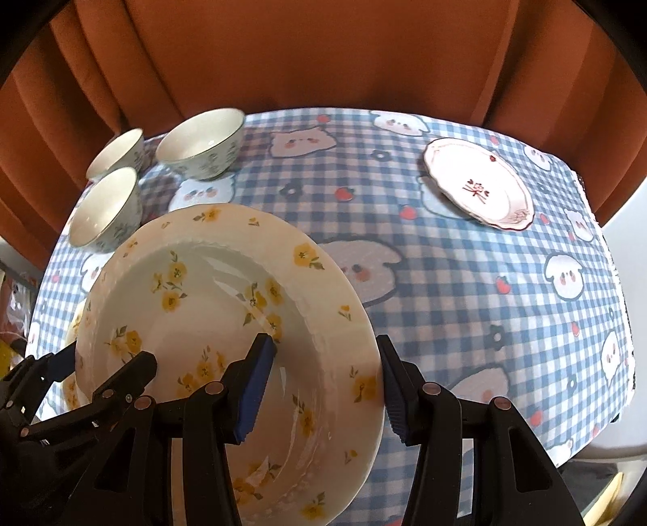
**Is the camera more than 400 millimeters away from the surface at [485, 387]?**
no

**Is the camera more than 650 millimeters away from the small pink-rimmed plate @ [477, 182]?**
no

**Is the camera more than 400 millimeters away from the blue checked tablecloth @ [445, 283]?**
no

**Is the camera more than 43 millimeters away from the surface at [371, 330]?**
yes

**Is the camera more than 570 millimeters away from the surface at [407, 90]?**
no

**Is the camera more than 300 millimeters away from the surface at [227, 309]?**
no

